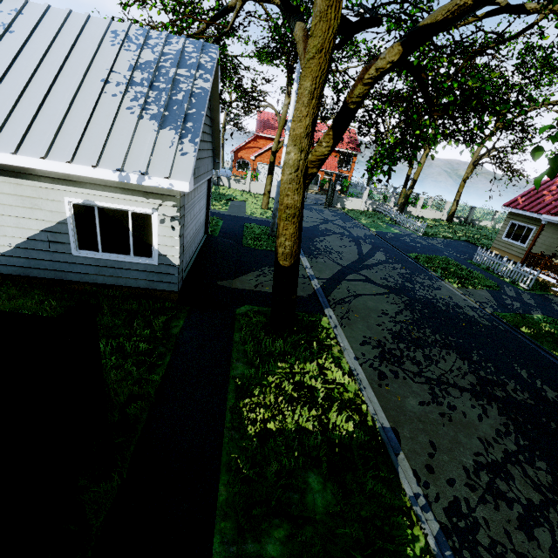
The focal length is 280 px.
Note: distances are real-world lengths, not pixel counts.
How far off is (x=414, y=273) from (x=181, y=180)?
477 inches

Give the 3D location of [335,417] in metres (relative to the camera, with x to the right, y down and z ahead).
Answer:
(1.02, 2.51, 5.06)

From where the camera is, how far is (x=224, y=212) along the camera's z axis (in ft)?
61.6

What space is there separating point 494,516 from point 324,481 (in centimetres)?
257

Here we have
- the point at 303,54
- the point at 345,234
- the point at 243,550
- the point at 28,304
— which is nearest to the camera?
the point at 243,550

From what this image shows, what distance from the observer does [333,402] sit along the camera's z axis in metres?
5.49

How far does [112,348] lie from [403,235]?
21.2 m

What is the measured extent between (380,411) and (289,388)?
1.88 meters

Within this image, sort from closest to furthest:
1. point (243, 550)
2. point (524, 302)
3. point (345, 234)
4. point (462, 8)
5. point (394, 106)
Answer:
1. point (243, 550)
2. point (462, 8)
3. point (394, 106)
4. point (524, 302)
5. point (345, 234)

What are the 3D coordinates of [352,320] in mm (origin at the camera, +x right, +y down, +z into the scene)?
(2292, 1288, 8680)

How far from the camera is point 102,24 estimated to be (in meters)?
7.23

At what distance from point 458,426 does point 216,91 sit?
36.2 ft

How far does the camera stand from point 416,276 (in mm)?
13539

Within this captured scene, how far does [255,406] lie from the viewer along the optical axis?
16.5 feet

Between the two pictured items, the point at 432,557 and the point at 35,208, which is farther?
the point at 35,208

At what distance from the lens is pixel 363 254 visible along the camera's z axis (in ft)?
51.1

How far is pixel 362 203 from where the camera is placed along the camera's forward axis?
3094 centimetres

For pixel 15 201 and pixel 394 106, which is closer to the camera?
pixel 15 201

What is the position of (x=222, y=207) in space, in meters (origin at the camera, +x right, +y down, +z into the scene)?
(-3.96, -5.07, 19.66)

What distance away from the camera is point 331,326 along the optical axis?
808 centimetres

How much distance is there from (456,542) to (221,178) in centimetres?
2960

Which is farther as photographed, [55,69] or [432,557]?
[55,69]

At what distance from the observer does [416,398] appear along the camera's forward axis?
6062 mm
